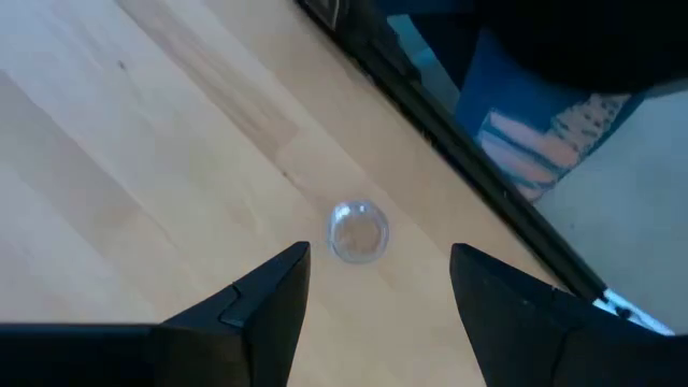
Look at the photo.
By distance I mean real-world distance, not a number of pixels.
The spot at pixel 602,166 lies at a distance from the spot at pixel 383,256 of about 7.8 inches.
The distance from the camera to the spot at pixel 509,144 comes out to 10.8 inches.
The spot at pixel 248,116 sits 10.4 inches from the camera.
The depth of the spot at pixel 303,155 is 10.5 inches.
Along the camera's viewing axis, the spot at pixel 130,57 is 10.1 inches out.
